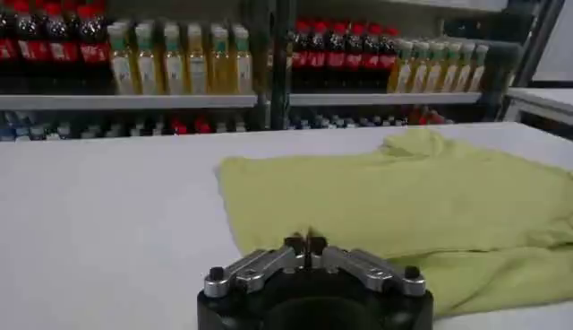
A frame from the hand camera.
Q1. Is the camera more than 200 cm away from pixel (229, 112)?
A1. No

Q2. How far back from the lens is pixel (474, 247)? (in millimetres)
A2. Close to 293 mm.

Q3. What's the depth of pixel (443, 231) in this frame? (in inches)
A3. That's 12.3 in.

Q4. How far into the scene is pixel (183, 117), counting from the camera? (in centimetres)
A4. The camera is 108.1 cm from pixel (183, 117).

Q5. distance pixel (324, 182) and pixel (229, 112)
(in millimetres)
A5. Best guess: 871 mm.

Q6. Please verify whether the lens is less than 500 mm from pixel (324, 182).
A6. Yes

